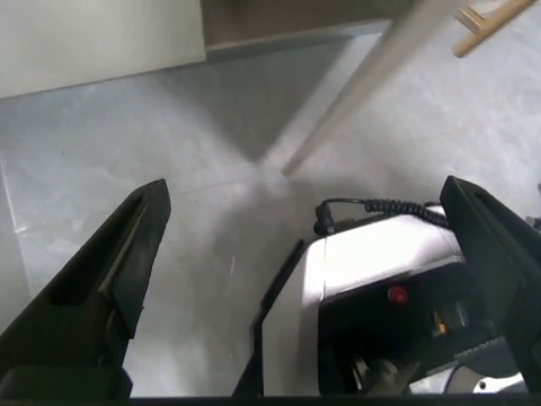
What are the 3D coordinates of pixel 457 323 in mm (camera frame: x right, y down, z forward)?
(300, 193, 576)

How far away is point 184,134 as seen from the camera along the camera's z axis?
80.2 centimetres

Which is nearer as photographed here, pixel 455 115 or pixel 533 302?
pixel 533 302

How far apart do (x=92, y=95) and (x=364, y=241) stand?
63.6 cm

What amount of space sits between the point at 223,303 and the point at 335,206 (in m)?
0.324

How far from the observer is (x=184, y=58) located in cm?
67.5

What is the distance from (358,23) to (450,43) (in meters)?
0.318

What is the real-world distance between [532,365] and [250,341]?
74.8cm

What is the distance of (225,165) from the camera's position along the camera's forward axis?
0.808 m

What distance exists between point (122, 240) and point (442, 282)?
58.5 centimetres

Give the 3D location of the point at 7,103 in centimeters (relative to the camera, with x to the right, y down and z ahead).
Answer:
(-53.8, -20.4, 75.8)

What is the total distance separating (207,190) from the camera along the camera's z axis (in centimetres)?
79.7

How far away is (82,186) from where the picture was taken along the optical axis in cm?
76.8

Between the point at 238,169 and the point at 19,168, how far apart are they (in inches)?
17.48

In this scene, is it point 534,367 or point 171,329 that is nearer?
point 534,367

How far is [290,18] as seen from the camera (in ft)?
2.442

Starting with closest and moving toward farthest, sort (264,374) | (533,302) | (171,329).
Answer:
(533,302) < (264,374) < (171,329)

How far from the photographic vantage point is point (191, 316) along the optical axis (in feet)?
2.534

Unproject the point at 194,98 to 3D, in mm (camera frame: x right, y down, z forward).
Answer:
(-167, -229, 812)

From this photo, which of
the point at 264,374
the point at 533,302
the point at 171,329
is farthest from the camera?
the point at 171,329

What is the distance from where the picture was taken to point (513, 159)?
2.950ft

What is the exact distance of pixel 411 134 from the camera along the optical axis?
87.3cm

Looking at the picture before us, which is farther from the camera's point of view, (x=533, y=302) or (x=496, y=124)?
(x=496, y=124)
